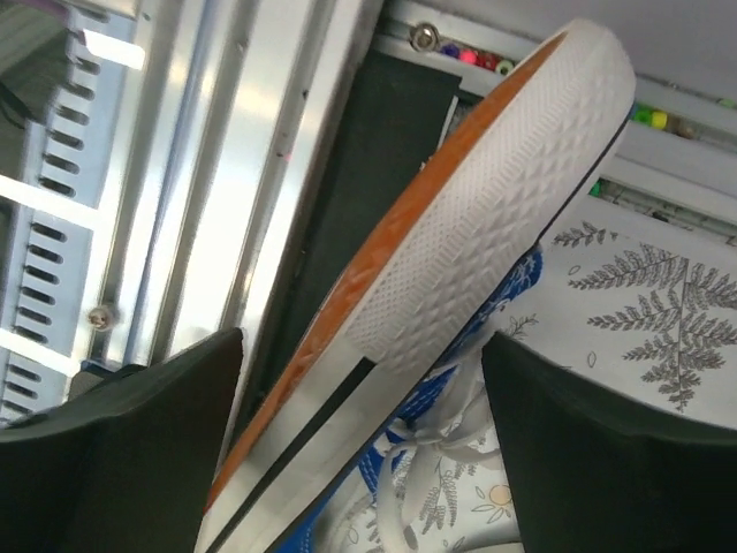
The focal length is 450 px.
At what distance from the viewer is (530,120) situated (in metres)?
0.093

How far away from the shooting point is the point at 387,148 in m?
0.192

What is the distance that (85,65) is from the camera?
0.616ft

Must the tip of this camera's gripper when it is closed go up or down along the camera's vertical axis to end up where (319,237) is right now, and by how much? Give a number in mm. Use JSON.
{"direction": "up", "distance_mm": 39}

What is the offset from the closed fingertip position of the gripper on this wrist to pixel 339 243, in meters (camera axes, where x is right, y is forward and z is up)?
(-0.011, 0.053, 0.036)

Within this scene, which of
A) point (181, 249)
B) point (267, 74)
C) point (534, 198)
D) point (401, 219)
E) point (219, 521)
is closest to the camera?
point (534, 198)

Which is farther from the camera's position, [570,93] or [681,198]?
[681,198]

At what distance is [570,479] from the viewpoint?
0.300 feet

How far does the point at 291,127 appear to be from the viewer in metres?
0.184

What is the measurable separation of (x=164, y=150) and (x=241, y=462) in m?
0.133

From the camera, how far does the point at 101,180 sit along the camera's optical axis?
7.72 inches

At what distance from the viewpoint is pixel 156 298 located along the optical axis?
204mm

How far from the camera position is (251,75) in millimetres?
179

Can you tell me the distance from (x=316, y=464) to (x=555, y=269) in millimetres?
119

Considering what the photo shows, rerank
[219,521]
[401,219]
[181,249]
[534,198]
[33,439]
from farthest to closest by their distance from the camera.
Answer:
[181,249]
[219,521]
[401,219]
[534,198]
[33,439]

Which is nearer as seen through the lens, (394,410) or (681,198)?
(394,410)

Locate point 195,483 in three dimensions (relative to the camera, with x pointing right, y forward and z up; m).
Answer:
(-0.046, 0.117, -0.053)

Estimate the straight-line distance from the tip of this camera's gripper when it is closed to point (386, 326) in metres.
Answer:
0.055

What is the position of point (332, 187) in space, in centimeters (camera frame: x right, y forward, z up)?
(-1.7, 19.9, 4.3)

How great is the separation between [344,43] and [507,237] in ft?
0.394

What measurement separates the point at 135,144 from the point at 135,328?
3.28 inches

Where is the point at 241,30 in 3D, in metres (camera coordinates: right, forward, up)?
(-0.052, 0.178, 0.101)

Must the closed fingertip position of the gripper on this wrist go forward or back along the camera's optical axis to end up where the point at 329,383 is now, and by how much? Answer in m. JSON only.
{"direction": "back", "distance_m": 0.045}

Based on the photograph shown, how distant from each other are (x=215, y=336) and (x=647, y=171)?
179 mm

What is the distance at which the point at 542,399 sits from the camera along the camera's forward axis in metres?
0.105

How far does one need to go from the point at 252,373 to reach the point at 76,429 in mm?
143

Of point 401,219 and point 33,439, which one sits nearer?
point 33,439
